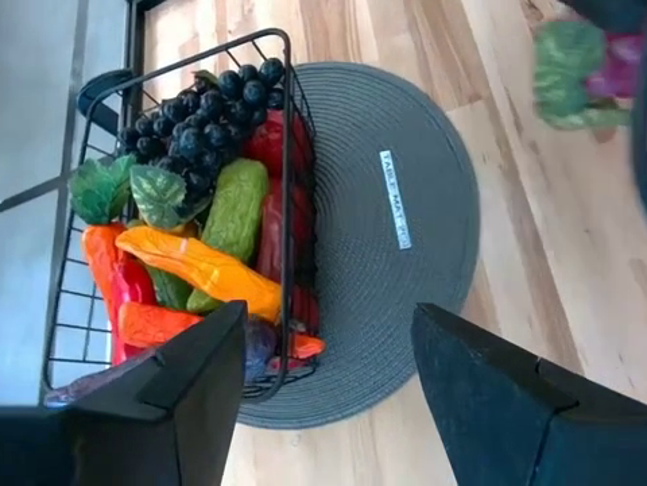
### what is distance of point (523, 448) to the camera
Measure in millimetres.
66 millimeters.

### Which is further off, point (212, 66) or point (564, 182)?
Point (212, 66).

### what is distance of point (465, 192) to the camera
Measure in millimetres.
369 millimeters.

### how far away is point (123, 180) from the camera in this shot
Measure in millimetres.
356 millimeters.

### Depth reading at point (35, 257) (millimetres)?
1865 millimeters.

